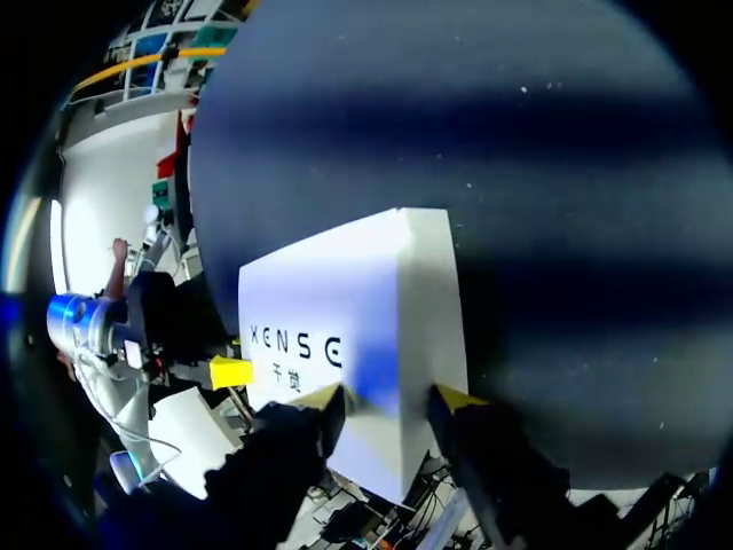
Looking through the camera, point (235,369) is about 17.4 cm away.
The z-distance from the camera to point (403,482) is 8.8 cm.
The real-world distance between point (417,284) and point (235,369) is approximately 17.8 cm.
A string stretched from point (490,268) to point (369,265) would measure 6.3 cm.
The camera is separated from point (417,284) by 9.4 cm.
